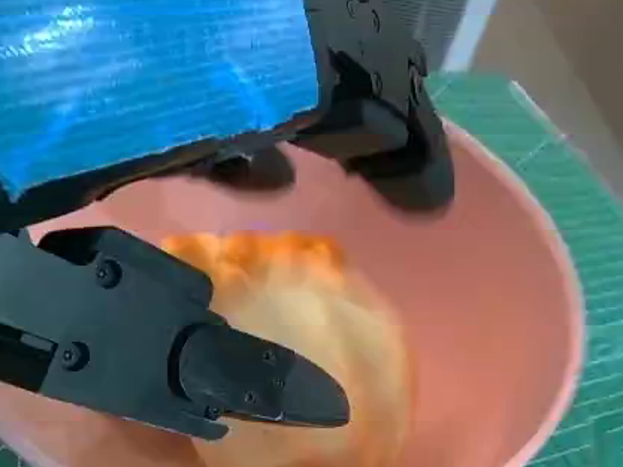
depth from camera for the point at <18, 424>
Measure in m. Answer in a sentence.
Relative to the camera, the point at <18, 424> sits at a depth of 0.128 metres.
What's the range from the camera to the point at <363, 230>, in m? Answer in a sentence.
By my estimate, the point at <363, 230> is 0.271 metres from the camera.
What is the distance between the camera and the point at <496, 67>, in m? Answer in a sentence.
The image puts the point at <496, 67> at a depth of 1.976 metres.
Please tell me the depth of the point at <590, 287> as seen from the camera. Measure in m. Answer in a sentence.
The distance between the lens and the point at <590, 287> is 0.342 metres.
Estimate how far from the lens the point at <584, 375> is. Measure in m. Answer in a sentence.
From the lens, the point at <584, 375> is about 0.293 metres away.
